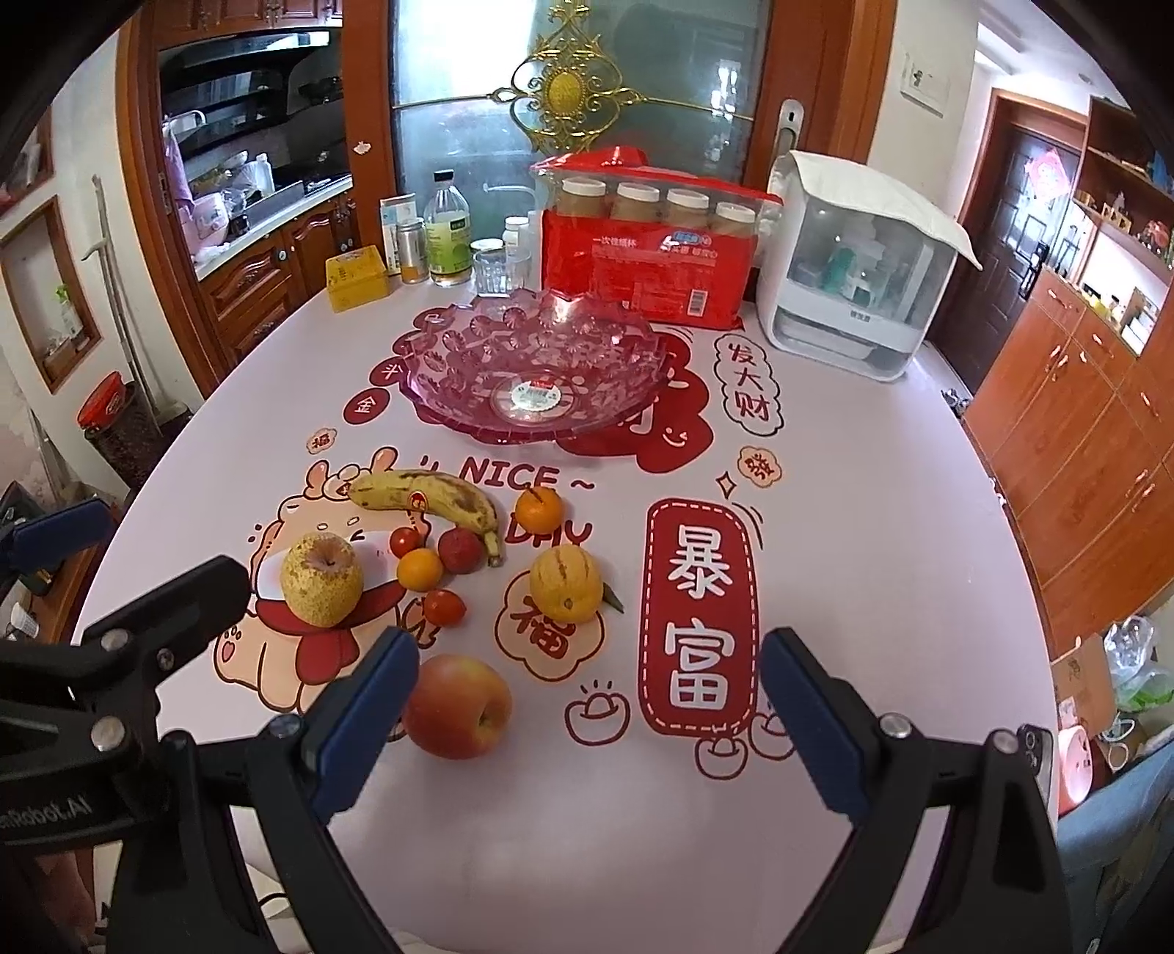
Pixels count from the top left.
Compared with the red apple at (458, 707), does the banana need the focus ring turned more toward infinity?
yes

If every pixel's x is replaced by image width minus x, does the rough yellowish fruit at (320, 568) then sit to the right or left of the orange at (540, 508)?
right

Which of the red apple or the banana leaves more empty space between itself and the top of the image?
the red apple

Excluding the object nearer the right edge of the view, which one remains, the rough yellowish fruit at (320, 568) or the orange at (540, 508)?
the rough yellowish fruit

